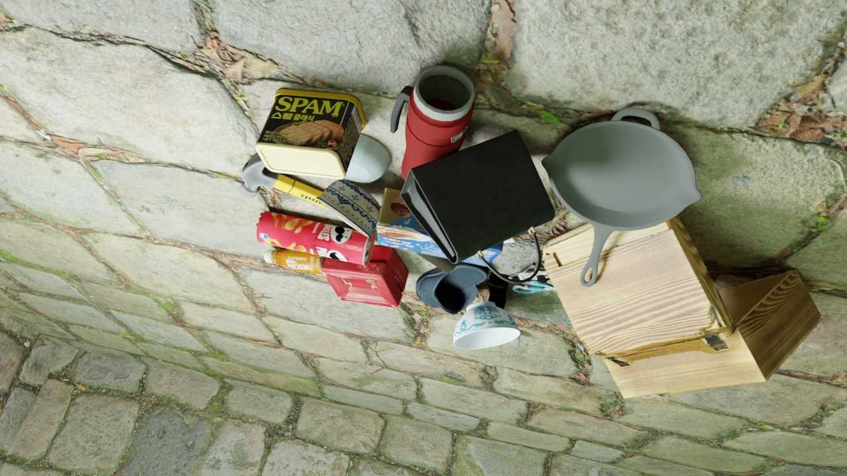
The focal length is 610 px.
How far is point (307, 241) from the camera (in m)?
1.204
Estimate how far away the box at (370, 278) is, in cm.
132.7
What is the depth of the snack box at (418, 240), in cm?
103.1
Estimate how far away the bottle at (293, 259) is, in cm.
137.1
